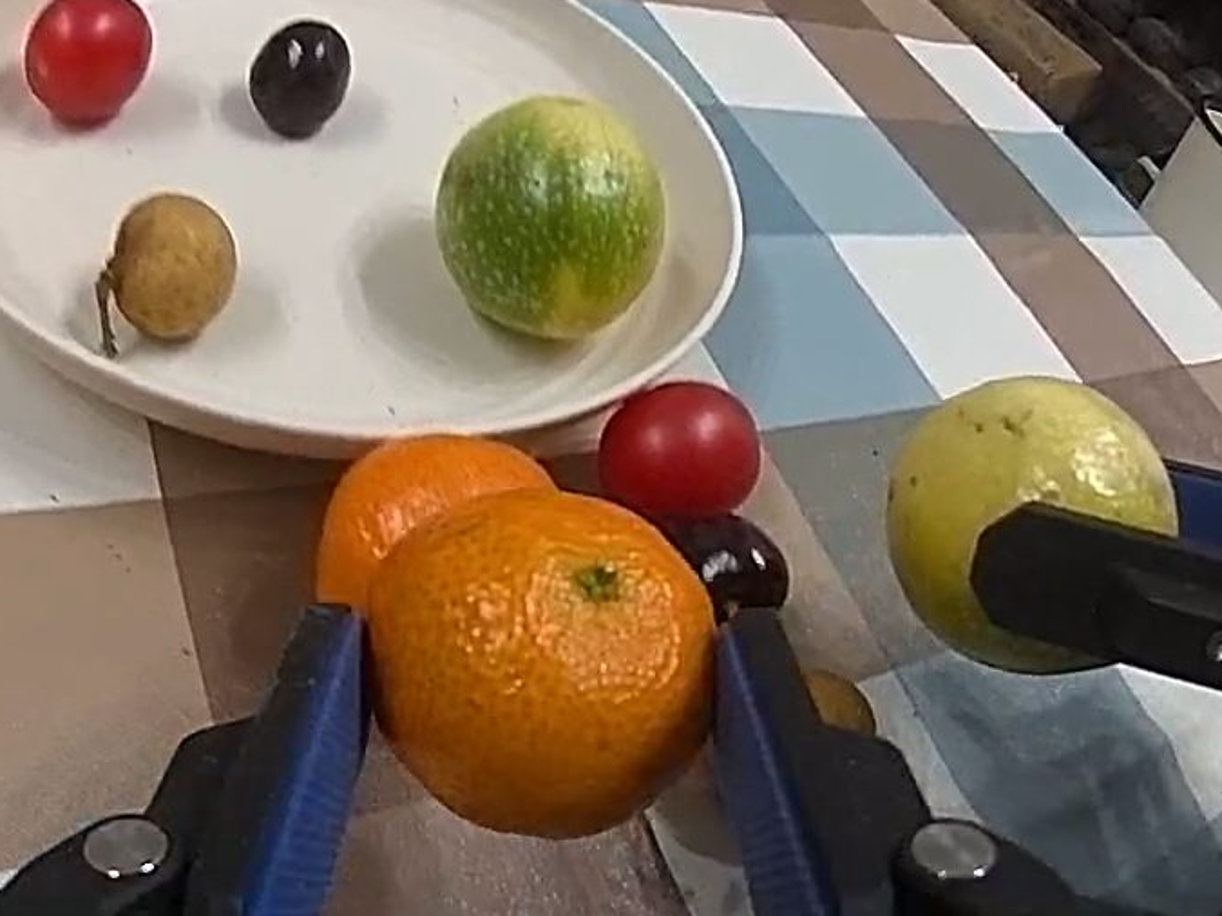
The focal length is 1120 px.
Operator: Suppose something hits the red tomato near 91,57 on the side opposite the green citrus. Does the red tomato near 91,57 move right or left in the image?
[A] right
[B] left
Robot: [A] right
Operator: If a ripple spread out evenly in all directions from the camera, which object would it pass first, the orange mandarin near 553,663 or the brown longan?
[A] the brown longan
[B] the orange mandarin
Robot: [B] the orange mandarin
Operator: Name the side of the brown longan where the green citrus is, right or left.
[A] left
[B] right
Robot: [B] right
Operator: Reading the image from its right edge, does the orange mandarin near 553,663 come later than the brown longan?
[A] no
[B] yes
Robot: [A] no
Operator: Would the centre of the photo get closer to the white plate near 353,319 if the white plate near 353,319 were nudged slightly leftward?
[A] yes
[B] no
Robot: [B] no
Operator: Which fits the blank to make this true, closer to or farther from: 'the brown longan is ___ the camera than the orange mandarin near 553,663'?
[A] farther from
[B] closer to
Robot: [A] farther from
